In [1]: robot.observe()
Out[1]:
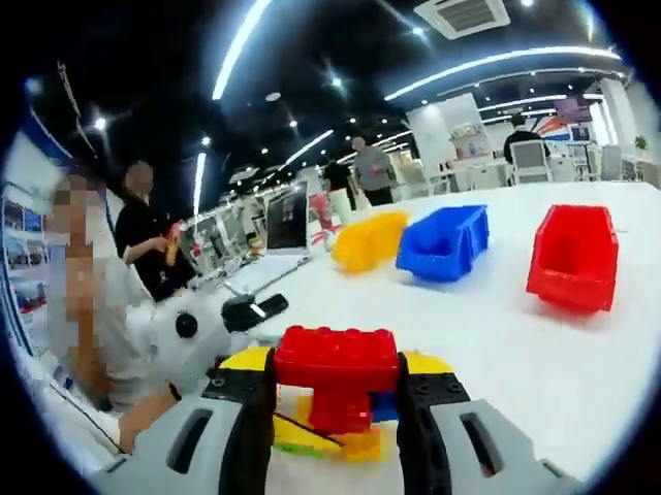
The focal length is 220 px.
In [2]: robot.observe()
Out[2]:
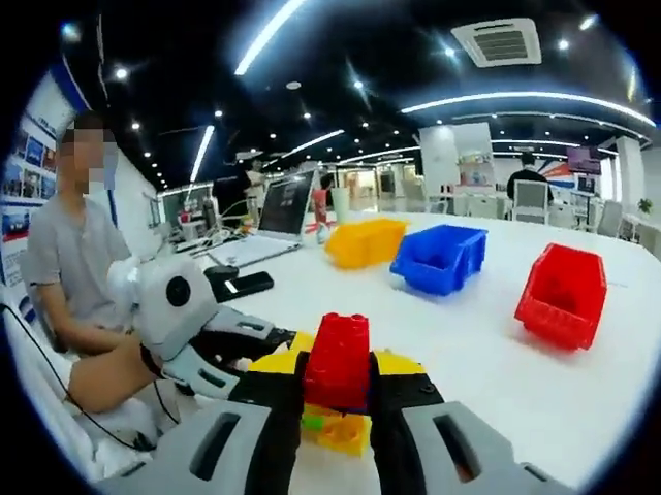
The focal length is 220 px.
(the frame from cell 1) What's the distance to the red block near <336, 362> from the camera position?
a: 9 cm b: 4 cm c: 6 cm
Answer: a
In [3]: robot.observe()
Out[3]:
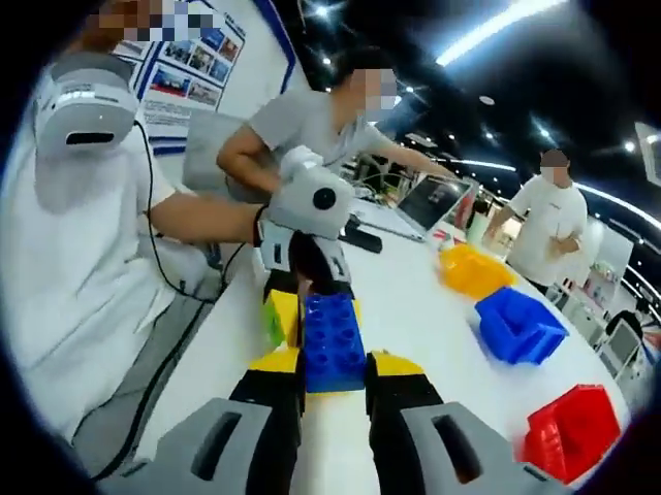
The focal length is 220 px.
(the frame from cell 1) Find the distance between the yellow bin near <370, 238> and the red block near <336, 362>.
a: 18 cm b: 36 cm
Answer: b
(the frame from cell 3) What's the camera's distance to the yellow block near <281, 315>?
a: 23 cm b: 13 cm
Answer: b
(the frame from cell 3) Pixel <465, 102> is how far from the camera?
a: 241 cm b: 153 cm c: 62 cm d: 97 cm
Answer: a
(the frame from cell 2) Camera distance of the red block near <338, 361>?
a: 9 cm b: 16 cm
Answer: a
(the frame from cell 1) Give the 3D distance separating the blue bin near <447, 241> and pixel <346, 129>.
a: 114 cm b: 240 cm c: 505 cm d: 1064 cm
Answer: c
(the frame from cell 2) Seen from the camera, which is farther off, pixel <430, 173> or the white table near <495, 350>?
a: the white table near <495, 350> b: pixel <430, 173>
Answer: b
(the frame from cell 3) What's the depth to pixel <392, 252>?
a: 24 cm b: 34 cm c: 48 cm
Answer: c
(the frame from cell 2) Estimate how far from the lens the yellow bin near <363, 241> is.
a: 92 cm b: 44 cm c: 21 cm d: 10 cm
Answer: b
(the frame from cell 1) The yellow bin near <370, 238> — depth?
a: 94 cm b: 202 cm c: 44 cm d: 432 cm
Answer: c
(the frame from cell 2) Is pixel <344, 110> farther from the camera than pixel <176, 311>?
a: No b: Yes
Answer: b
